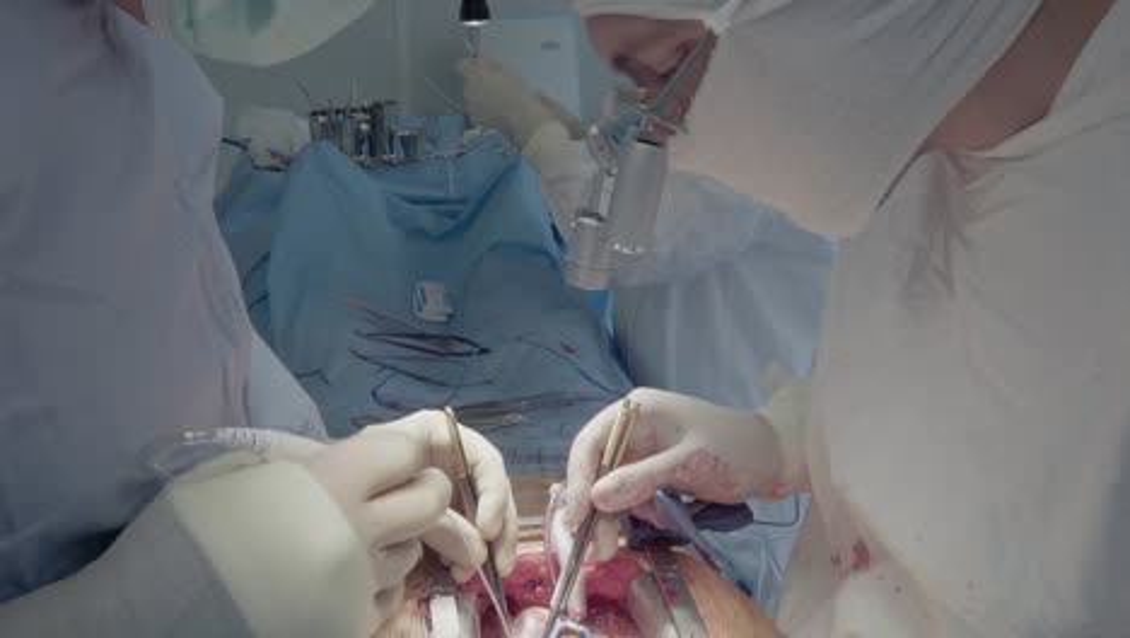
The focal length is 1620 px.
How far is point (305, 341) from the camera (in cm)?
174.6
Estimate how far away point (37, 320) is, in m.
0.935
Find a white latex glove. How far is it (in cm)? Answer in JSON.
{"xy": [679, 457], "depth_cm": 117.5}
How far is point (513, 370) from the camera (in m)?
1.687
